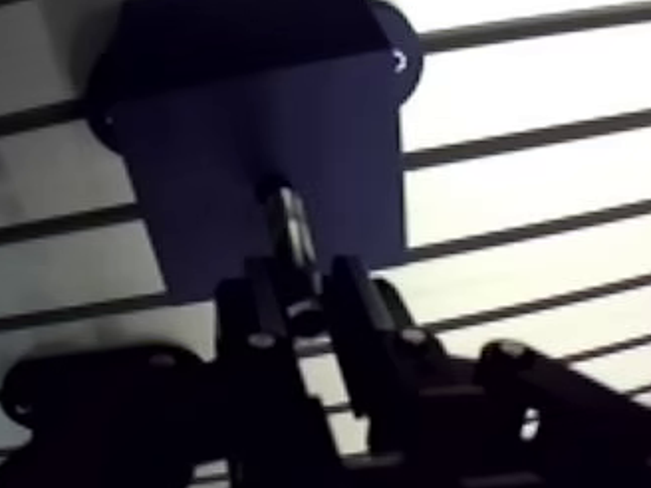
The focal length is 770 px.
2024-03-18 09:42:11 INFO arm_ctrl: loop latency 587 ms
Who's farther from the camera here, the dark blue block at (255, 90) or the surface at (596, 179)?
the surface at (596, 179)
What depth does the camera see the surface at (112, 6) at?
approx. 23.7 centimetres
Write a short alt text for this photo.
Robot gripper near a dark blue object
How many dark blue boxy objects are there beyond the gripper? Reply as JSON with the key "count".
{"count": 1}
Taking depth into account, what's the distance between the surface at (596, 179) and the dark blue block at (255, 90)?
approx. 19.1 centimetres
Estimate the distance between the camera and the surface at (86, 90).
approx. 25.3 centimetres
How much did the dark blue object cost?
The photo can't tell me what it cost.
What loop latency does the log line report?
587 ms
